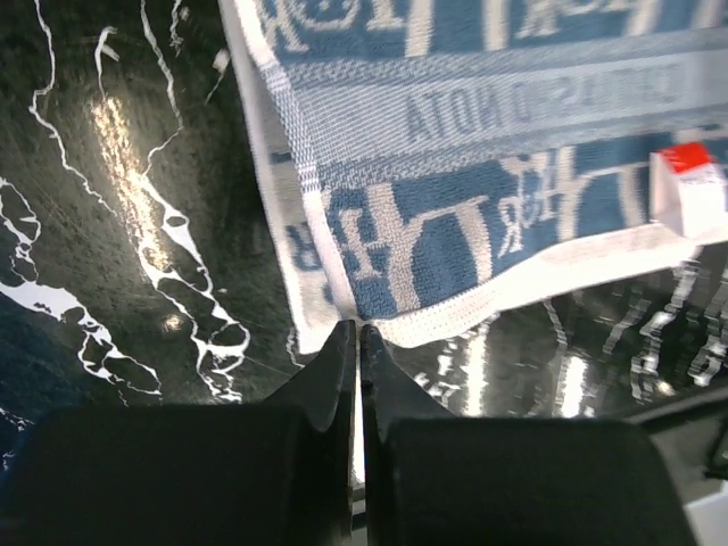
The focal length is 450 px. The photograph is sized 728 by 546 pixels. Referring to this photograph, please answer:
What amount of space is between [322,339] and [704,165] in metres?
0.192

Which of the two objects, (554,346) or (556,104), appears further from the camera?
(554,346)

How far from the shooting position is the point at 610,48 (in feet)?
0.619

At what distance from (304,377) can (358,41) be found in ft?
0.387

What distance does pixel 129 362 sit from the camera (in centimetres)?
20.7

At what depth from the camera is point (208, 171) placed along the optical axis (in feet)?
0.589

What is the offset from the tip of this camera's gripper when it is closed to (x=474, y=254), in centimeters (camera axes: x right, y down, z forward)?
(4.6, -2.8, 2.9)

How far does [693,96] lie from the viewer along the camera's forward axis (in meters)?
0.211

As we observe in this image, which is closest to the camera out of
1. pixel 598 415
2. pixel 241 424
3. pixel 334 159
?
pixel 241 424

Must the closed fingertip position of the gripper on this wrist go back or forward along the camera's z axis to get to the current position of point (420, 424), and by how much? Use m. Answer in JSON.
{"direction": "back", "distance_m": 0.115}

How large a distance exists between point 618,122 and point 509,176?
6.5 cm

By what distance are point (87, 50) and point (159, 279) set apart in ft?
0.295

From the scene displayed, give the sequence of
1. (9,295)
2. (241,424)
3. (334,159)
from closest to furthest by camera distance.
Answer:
(241,424) → (334,159) → (9,295)

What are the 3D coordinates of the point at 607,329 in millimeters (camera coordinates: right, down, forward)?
(159, 34, 290)

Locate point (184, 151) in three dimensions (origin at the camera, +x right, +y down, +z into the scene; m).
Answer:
(-0.071, -0.049, 0.174)

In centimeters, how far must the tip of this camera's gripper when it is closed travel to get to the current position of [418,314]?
3.2

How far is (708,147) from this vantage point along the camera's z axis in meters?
0.219

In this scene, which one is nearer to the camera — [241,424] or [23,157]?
[241,424]

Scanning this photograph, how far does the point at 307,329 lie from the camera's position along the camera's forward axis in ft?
0.720

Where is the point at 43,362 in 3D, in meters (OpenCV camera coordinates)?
(-0.143, 0.038, 0.195)

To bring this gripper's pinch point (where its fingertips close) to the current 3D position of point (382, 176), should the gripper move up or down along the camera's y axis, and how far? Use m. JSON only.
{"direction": "up", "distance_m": 0.057}

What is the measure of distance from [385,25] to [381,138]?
0.038m

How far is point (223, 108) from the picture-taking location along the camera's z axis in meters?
0.171

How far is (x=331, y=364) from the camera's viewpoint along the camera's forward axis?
0.335 ft

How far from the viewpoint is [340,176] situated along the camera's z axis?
0.160 m

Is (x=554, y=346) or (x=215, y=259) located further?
(x=554, y=346)
